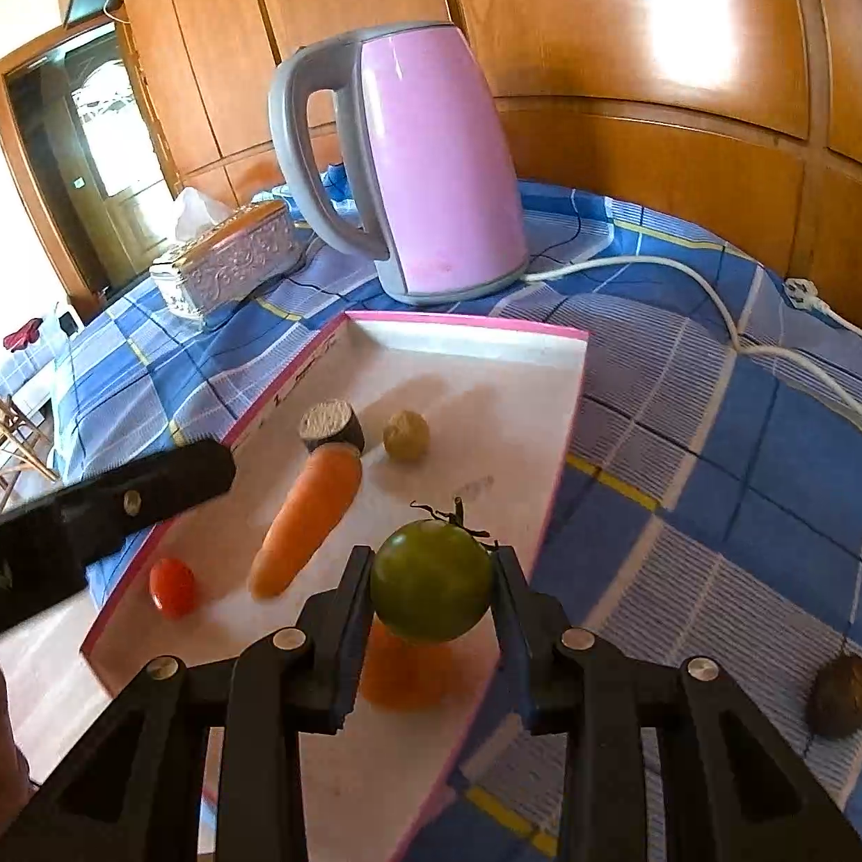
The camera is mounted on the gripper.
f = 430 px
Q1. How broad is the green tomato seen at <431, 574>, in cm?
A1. About 3.0 centimetres.

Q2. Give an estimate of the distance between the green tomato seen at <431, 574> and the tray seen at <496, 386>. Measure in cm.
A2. Straight line: 18.1 centimetres.

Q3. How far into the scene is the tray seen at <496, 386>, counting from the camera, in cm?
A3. 26.2 centimetres from the camera.

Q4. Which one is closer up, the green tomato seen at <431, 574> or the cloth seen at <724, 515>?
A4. Closer: the green tomato

